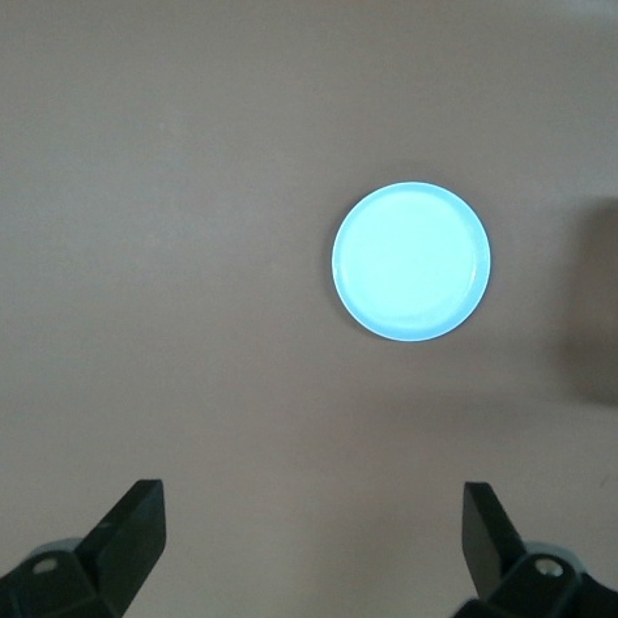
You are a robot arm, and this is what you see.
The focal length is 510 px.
Input: Is the breadth of the blue plate located at 412,260 smaller than 10 cm? Reply YES or NO.
Output: NO.
